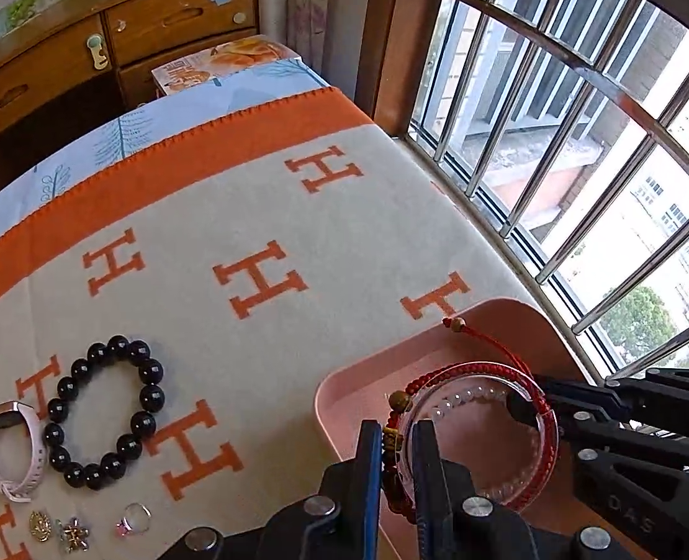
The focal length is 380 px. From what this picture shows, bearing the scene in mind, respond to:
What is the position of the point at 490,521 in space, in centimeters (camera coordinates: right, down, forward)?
(2.9, 4.8, 6.2)

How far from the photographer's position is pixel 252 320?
221 millimetres

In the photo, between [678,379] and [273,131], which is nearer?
[678,379]

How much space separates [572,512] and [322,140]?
1.058ft

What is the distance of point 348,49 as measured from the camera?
76.5 centimetres

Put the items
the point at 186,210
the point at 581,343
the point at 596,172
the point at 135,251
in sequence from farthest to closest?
1. the point at 581,343
2. the point at 596,172
3. the point at 186,210
4. the point at 135,251

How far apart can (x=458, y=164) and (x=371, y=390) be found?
28.54 inches

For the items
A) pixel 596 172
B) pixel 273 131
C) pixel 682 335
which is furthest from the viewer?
pixel 596 172

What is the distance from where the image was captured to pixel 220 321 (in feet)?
0.72

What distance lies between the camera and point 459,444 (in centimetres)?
17.6

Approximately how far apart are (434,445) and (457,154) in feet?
2.66

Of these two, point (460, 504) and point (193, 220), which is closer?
point (460, 504)

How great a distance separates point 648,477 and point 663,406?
0.06 m

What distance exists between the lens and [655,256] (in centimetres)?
40.0

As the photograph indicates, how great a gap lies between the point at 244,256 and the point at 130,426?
0.13 metres

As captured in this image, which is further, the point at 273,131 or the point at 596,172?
the point at 596,172

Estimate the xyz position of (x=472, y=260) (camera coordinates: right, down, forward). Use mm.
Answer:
(87, -15, 252)

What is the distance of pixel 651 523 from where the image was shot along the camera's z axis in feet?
0.21

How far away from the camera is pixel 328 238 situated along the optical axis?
0.834 ft

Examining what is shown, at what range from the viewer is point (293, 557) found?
0.06 meters

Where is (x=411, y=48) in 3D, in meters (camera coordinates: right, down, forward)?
(0.118, -0.481, 0.671)

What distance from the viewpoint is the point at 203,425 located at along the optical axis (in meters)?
0.19

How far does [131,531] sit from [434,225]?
0.901ft
